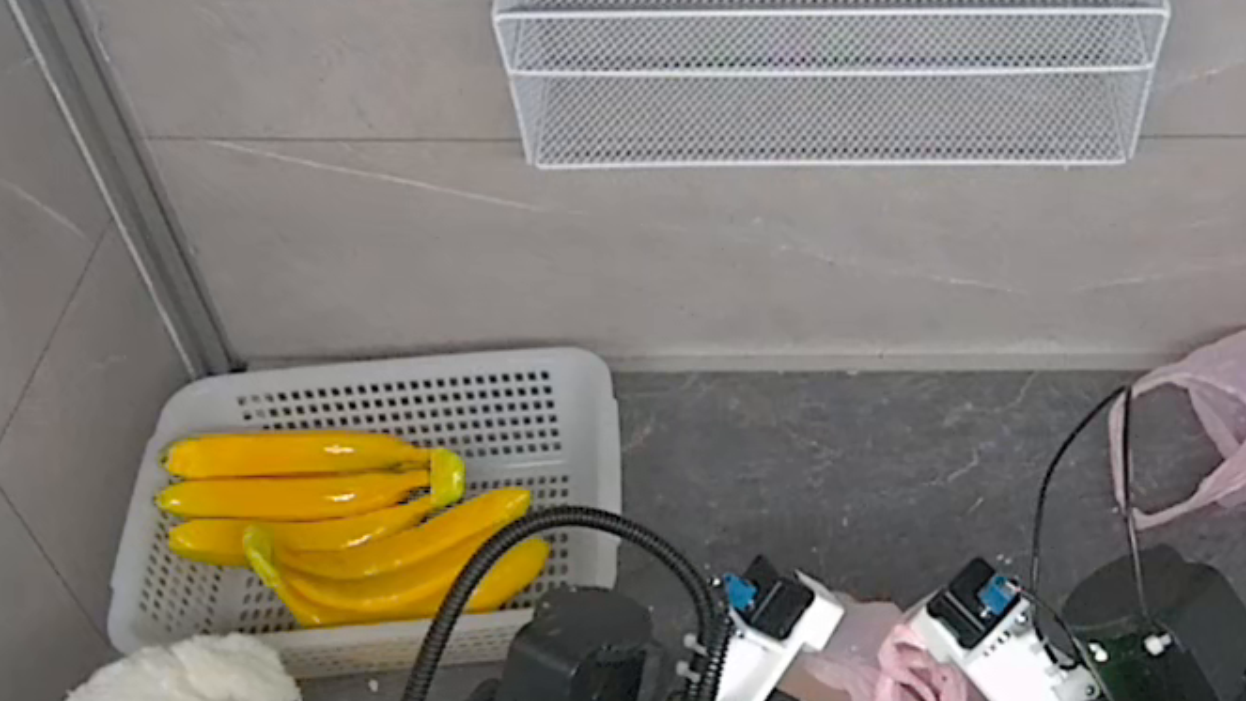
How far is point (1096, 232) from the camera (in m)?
1.162
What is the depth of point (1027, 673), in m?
0.649
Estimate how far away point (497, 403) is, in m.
1.118
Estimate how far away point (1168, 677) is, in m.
0.562
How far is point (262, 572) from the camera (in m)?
0.957
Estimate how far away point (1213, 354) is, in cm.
116.0
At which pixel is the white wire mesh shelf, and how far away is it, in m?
(654, 72), 1.012 m
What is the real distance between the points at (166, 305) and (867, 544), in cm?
63.8
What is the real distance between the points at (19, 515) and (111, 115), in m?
0.314
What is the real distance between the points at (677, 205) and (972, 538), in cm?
37.6
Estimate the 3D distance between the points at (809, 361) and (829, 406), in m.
0.076
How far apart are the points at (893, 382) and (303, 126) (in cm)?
53.5
